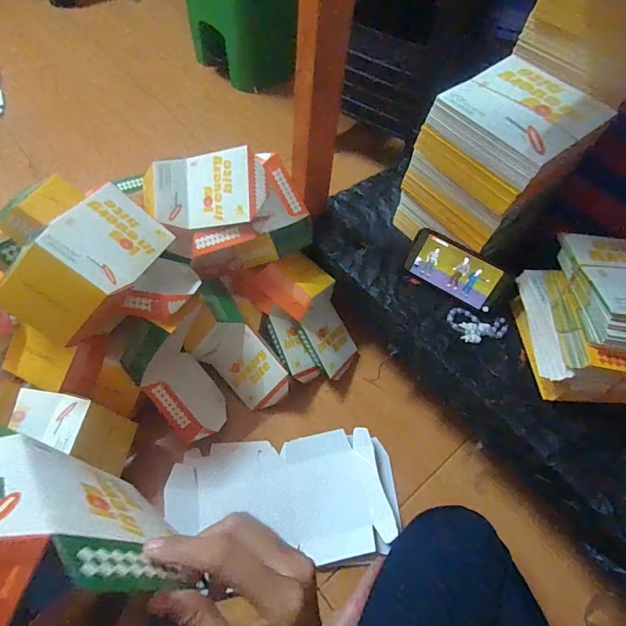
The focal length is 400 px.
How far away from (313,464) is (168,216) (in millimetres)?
439

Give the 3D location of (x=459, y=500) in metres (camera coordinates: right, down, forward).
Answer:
(0.222, 0.285, 0.603)

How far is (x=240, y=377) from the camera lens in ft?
2.162

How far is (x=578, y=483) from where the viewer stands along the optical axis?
1.631ft

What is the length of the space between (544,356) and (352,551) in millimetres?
375

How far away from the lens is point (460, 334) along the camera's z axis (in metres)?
0.598

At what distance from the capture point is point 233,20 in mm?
1120

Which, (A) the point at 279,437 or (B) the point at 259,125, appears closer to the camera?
(A) the point at 279,437

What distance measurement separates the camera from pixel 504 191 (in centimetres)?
53.2

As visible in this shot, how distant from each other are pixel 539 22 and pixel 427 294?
40.8 cm

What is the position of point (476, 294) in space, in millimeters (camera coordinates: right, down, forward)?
(254, -28, 617)

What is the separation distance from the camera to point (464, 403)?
57.1 cm

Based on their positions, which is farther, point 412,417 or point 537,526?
point 412,417

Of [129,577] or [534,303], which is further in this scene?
[534,303]

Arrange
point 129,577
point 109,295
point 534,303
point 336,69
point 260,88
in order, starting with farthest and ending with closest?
1. point 260,88
2. point 534,303
3. point 336,69
4. point 109,295
5. point 129,577

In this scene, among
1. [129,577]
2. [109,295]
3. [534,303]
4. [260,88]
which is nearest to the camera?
[129,577]

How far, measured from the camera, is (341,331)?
0.705 m

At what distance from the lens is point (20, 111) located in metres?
1.081

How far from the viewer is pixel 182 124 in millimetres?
1217

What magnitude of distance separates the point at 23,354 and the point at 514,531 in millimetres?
740

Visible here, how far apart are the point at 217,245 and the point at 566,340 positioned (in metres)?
0.492

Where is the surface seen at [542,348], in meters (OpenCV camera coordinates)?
(0.315, 0.049, 0.546)

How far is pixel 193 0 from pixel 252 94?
0.282 metres
